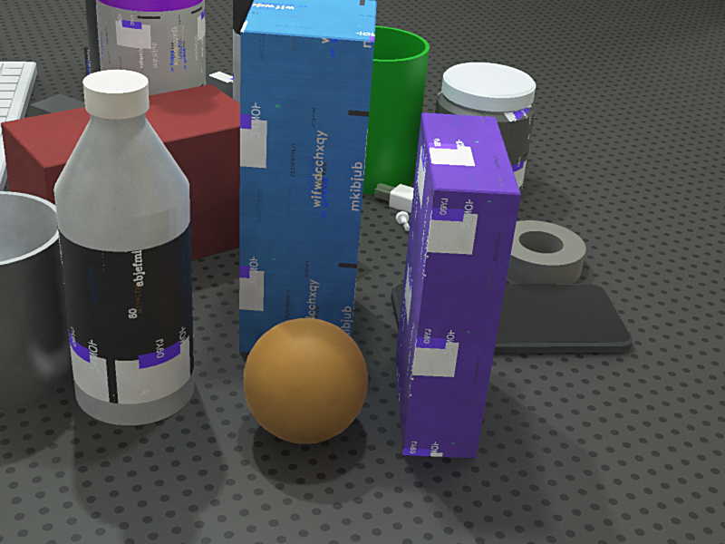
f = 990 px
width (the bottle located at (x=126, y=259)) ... 0.065 m.
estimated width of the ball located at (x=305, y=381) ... 0.065 m.
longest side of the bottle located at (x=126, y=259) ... 0.190 m.
